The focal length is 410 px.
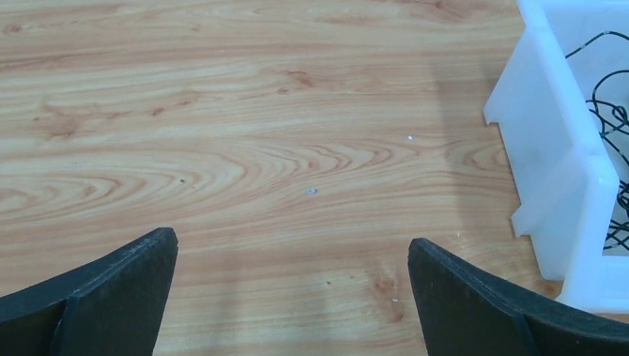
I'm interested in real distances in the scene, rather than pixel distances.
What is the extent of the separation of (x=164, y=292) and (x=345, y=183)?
6.09 inches

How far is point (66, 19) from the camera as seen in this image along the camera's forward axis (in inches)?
14.43

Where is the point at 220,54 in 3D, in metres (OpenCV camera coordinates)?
(-0.080, -0.104, 0.341)

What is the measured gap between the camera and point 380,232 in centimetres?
24.9

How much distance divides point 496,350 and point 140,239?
0.346 feet

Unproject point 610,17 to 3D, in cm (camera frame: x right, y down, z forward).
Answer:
(17.8, -9.6, 25.4)

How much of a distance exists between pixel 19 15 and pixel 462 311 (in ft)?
1.480

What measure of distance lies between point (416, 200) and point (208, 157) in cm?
14.2

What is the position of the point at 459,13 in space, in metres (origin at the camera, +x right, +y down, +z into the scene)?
(0.131, -0.148, 0.377)

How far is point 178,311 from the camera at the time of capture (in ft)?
0.715

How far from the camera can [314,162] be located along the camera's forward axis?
0.279 m

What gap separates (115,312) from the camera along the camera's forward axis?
0.098m

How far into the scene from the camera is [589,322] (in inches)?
3.07

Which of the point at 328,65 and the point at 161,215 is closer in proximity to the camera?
the point at 161,215

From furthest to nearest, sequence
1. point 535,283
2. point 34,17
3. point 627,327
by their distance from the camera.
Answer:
1. point 34,17
2. point 535,283
3. point 627,327

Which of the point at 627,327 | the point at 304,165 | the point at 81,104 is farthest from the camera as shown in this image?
the point at 81,104

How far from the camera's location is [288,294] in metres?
0.225

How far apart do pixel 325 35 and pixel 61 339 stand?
1.074ft

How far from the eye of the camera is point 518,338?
78mm

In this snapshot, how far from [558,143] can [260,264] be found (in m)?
0.174

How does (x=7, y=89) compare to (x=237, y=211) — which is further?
(x=7, y=89)

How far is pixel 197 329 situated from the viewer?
213 millimetres
